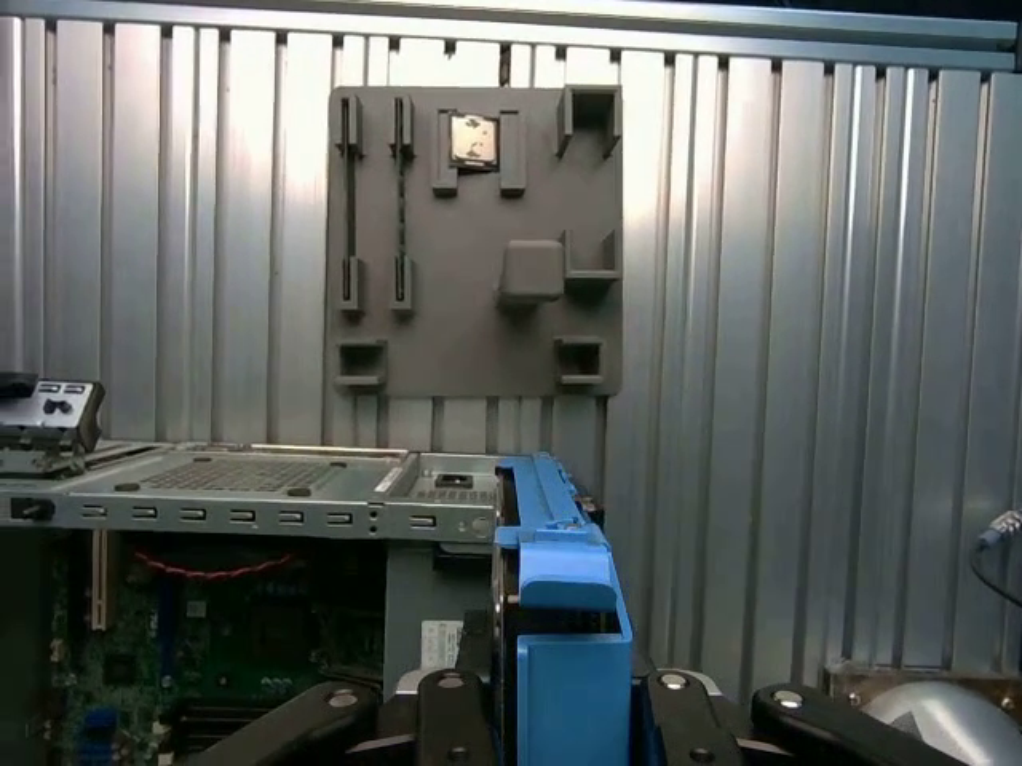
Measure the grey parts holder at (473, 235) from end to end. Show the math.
Real size ≈ 21.6 cm
Endpoints: (475, 90), (475, 396)
Size in the image = 396 − 90 = 306 px
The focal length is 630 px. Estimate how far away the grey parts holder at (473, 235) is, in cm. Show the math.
Depth = focal length × real size ÷ size in the image = 630 × 21.6 ÷ 306 = 44.5 cm
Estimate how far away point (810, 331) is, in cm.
46.7
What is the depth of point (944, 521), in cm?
47.5
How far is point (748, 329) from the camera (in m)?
0.47
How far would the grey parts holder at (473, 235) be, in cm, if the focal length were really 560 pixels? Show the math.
Depth = focal length × real size ÷ size in the image = 560 × 21.6 ÷ 306 = 39.5 cm
